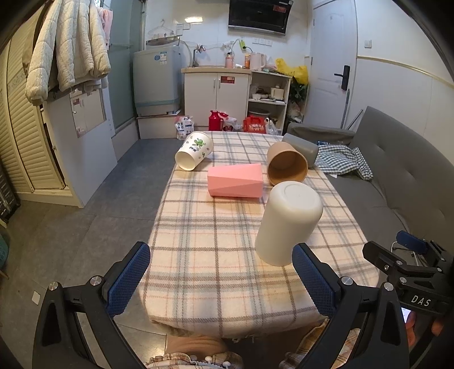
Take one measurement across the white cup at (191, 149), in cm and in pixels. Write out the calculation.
True size ~ 6.1 cm
Edge pixels: (184, 141), (202, 160)
Size in pixels = sqrt((202 - 184)**2 + (160 - 141)**2) = 26 px
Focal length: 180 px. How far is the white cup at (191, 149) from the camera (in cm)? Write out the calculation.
Distance = focal length * true size / size in pixels = 180 * 6.1 / 26 = 42.2 cm
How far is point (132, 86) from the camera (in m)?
1.519
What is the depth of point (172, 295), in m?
0.186
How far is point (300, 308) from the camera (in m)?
0.172
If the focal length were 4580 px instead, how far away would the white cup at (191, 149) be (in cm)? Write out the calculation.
Distance = focal length * true size / size in pixels = 4580 * 6.1 / 26 = 1074.5 cm
